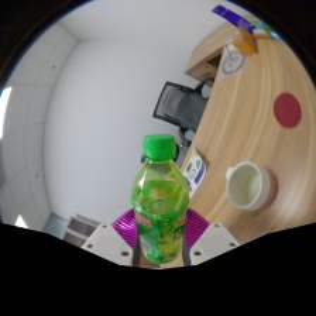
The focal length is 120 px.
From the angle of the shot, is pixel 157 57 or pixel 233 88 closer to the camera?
pixel 233 88

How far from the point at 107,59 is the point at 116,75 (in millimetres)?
306

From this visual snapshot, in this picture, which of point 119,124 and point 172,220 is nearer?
point 172,220

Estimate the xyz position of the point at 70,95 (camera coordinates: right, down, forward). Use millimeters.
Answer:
(-1235, -862, 1192)

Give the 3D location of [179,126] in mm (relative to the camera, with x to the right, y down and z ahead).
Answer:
(195, -288, 1108)

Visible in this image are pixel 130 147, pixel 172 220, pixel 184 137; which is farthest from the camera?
pixel 130 147

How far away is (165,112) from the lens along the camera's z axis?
1068 millimetres

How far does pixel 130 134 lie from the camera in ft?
4.973

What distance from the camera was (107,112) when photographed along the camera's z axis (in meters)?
1.376

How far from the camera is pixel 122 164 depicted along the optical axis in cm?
163.9

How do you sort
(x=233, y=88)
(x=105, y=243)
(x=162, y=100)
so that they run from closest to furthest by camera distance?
(x=105, y=243)
(x=233, y=88)
(x=162, y=100)

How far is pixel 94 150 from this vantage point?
1.520 meters

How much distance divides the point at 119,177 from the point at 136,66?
1524mm

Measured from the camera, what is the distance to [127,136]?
1.518m

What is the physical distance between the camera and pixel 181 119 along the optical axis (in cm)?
102.6

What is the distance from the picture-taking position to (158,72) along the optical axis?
1276 mm

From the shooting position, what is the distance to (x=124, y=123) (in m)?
1.456

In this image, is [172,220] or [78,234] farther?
[78,234]

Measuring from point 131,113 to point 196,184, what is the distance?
1.282 m

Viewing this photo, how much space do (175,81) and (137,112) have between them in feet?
2.081

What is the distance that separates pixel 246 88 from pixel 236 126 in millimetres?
137

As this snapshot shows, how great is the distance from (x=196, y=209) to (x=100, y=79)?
5.483 feet

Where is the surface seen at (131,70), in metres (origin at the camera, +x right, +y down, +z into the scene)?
(-0.335, -1.089, 1.220)
